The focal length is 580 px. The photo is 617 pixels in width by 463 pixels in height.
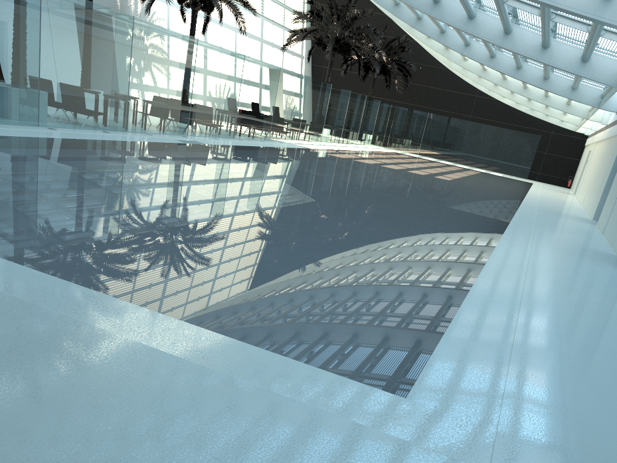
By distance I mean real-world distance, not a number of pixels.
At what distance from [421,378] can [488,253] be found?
18.7ft

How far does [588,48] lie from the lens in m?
12.8

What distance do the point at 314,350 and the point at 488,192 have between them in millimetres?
18407

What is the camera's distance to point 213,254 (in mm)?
5876

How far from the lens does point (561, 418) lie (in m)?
3.50

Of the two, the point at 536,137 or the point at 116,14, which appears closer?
the point at 116,14

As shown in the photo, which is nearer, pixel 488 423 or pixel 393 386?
pixel 488 423

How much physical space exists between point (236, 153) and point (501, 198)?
9155mm

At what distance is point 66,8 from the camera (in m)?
13.1

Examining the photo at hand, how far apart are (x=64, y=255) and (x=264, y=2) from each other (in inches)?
1329

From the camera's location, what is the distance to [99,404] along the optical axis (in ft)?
8.73

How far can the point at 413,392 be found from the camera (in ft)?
11.7

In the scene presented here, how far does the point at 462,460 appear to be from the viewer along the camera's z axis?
2.81 meters

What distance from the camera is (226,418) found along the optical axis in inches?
108

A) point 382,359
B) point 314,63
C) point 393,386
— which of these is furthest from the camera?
point 314,63

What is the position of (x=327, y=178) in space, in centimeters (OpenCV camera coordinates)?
(47, -129, 1496)

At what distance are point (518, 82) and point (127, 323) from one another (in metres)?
25.7

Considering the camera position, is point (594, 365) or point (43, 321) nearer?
point (43, 321)

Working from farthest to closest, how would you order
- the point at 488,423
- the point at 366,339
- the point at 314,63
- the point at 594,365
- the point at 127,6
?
the point at 314,63 → the point at 127,6 → the point at 594,365 → the point at 366,339 → the point at 488,423

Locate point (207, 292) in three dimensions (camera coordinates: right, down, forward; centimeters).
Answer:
(-82, 49, 468)

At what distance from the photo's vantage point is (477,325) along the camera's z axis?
5.21 m

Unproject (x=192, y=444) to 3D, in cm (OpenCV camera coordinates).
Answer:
(-52, 94, 248)

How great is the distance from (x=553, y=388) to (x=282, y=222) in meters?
4.87
